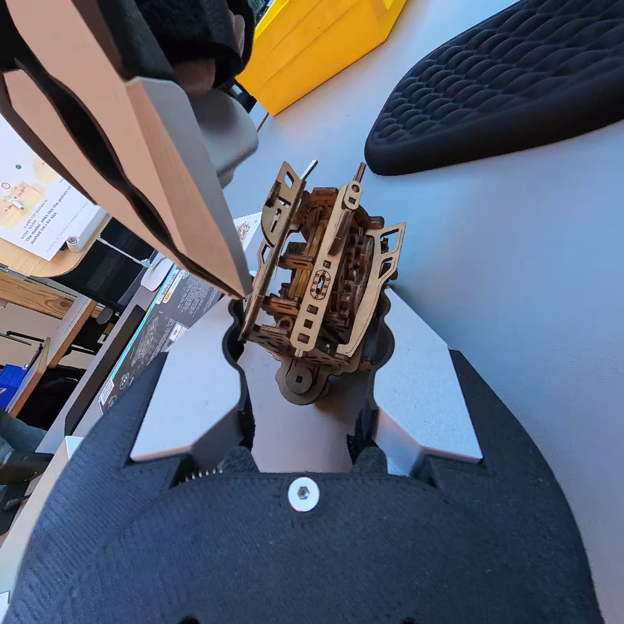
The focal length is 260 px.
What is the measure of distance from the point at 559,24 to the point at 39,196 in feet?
1.99

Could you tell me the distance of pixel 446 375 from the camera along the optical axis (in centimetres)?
8.0

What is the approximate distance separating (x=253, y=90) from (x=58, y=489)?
2.044 feet

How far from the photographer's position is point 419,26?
30.1 cm

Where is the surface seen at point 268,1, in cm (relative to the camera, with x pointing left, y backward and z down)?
(45.1, -272.4, -322.7)

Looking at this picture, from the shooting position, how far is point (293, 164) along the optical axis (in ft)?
1.16

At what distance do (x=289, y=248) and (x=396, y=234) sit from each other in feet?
0.29

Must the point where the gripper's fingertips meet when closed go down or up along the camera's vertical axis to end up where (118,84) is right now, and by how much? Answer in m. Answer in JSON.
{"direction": "up", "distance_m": 0.041}

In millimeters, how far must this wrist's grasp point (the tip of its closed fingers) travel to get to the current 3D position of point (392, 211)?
96

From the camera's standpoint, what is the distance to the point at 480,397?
7.3 centimetres

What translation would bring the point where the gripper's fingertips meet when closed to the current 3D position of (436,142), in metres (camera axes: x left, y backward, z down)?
(-0.084, -0.022, -0.099)

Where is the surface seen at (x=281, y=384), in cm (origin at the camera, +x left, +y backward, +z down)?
(1.7, -14.4, 4.0)

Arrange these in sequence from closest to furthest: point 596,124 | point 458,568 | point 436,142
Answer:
point 458,568 < point 596,124 < point 436,142

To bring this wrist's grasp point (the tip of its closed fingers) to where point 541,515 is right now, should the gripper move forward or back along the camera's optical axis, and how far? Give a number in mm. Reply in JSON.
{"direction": "back", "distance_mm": 102}

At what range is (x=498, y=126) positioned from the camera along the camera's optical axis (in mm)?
148

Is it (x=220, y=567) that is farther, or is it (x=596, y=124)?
(x=596, y=124)

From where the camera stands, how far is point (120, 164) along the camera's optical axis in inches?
3.11

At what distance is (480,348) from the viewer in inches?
4.71

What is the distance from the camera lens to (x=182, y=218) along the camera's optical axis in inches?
3.21

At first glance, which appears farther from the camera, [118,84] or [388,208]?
[388,208]

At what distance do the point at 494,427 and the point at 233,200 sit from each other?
1.584ft

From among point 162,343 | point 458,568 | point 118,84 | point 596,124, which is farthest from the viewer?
point 162,343

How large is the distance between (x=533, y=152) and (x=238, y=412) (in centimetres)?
19.9

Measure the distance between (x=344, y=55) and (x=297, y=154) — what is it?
0.16 meters

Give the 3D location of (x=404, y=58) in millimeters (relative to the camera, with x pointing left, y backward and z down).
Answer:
(-102, -290, -280)

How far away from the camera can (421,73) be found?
221 mm

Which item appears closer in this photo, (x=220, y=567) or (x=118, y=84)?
(x=220, y=567)
